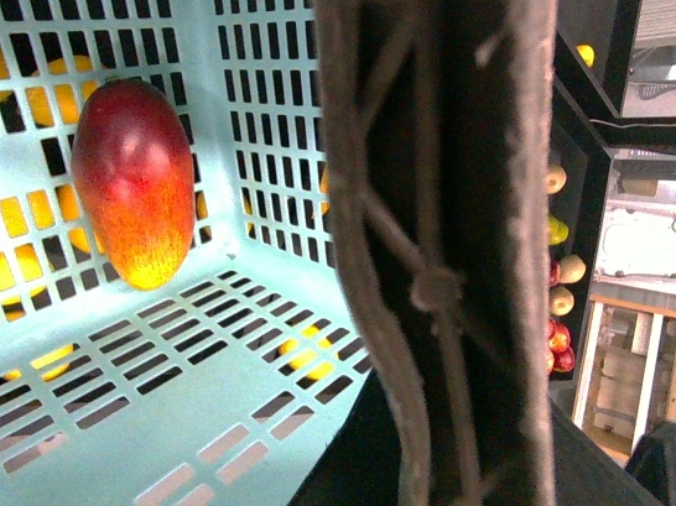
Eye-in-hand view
The object referred to as the red-and-orange mango is roughly 0.118m long.
